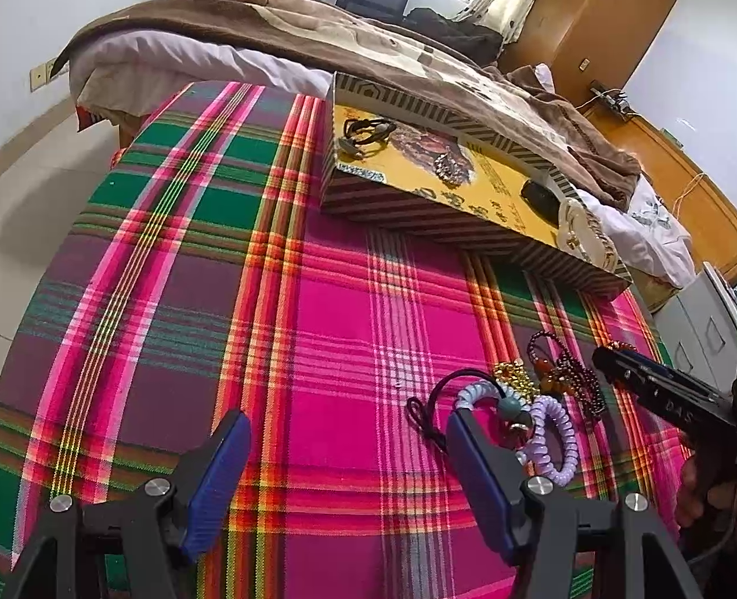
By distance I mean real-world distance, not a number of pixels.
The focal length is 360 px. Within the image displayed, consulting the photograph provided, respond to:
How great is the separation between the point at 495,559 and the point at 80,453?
0.598 ft

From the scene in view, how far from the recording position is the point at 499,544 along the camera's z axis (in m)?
0.064

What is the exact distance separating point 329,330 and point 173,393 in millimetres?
79

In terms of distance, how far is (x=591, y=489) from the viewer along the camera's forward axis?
16.9cm

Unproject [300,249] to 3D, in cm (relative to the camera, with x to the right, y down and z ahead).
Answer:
(-3.8, -2.8, 19.9)

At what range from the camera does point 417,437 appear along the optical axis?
15.3 centimetres

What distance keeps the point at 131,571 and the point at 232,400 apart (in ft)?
0.306

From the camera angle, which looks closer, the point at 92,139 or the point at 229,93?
the point at 229,93

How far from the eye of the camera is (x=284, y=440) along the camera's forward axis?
5.13 inches

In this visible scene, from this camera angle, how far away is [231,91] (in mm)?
306

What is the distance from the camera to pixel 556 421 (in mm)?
185

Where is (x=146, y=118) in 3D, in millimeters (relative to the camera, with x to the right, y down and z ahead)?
(-409, -350, 512)

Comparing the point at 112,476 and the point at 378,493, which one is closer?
the point at 112,476

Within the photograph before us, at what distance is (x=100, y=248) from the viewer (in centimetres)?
14.7

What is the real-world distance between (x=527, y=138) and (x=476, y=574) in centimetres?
106.3

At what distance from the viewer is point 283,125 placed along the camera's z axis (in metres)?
0.288

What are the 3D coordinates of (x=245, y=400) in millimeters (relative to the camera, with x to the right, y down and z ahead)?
(-50, 41, 135)

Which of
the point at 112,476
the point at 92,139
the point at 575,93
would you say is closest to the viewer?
the point at 112,476

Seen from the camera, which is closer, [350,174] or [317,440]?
[317,440]

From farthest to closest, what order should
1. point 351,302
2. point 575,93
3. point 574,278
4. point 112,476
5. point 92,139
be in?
point 575,93 > point 92,139 > point 574,278 > point 351,302 > point 112,476

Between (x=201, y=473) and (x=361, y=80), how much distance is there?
1.319ft

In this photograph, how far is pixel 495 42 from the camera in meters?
1.989

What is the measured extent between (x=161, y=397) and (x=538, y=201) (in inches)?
15.62
